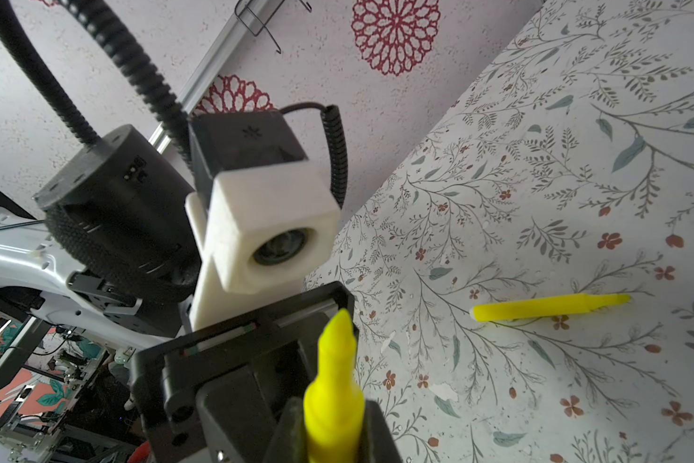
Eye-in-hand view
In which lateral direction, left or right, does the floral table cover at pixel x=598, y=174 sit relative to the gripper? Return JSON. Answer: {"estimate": "right"}
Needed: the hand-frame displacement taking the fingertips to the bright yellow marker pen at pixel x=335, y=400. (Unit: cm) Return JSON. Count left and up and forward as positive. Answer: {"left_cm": 0.0, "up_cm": 2.9, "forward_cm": -1.6}
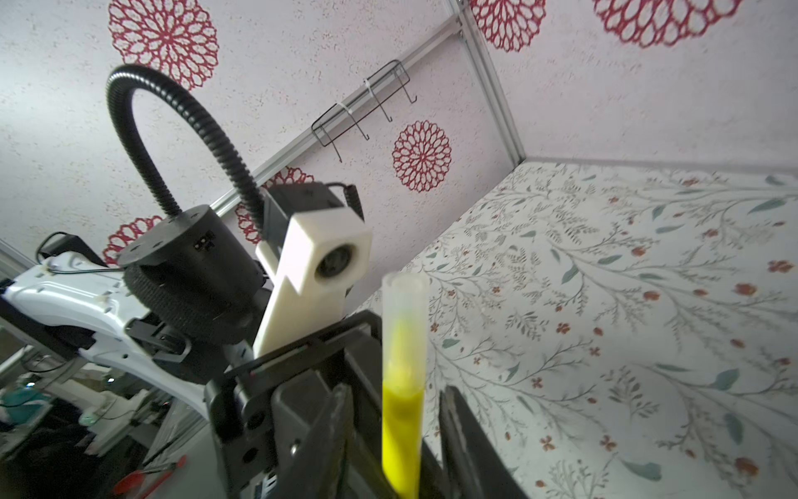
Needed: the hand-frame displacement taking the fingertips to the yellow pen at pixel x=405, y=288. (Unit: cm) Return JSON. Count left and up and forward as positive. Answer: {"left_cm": -0.3, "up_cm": 3.5, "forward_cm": 1.4}
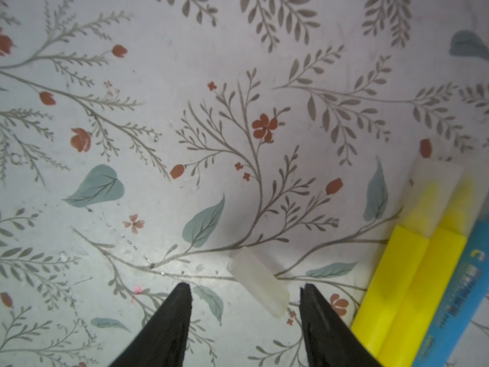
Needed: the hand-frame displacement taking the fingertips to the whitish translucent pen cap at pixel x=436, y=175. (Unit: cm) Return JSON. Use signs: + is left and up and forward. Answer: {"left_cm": -10.1, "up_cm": 4.1, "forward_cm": 3.7}
